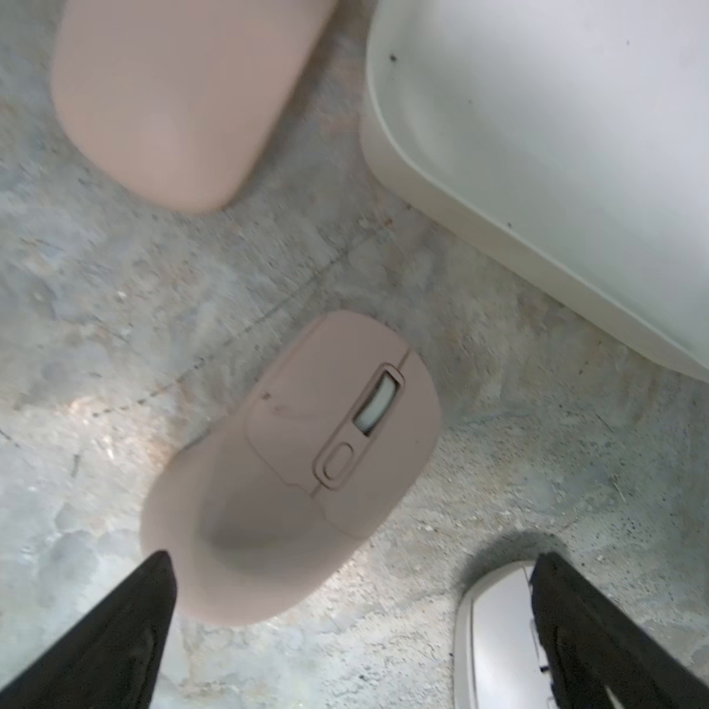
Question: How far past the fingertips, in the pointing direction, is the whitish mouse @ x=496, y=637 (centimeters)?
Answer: It's 2.6 cm.

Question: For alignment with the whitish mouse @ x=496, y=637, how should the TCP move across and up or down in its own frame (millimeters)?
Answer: It's 54 mm to the right and 67 mm down.

